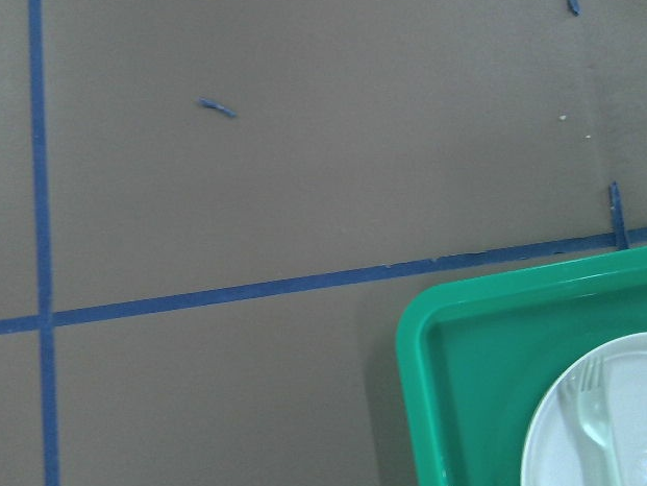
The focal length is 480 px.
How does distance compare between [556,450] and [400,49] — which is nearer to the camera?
[556,450]

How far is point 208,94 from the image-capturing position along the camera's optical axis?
0.357 metres

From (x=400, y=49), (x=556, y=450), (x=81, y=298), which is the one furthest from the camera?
(x=400, y=49)

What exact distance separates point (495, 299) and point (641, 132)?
0.176 meters

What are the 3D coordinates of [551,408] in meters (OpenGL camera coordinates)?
(0.149, -0.108, -0.316)

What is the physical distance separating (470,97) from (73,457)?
1.219 feet

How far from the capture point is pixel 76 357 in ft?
1.076

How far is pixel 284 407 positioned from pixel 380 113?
8.60 inches

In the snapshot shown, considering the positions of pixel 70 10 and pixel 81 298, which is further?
pixel 70 10

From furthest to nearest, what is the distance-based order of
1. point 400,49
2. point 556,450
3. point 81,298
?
point 400,49
point 81,298
point 556,450

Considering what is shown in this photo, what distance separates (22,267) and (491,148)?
343 millimetres

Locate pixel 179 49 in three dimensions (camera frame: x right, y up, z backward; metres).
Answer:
(-0.107, 0.144, -0.362)

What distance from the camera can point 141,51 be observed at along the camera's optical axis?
1.186ft

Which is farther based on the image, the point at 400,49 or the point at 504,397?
the point at 400,49

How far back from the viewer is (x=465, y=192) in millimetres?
347

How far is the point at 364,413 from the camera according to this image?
32.4 cm

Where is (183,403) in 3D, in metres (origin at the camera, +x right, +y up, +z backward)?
(-0.094, -0.107, -0.324)

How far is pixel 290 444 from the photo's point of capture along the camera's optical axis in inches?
12.62

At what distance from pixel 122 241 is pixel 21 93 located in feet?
0.449

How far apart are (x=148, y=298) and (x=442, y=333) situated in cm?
20.3

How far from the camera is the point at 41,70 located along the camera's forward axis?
1.177 feet

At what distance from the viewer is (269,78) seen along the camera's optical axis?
359mm

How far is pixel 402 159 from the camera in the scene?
0.351m
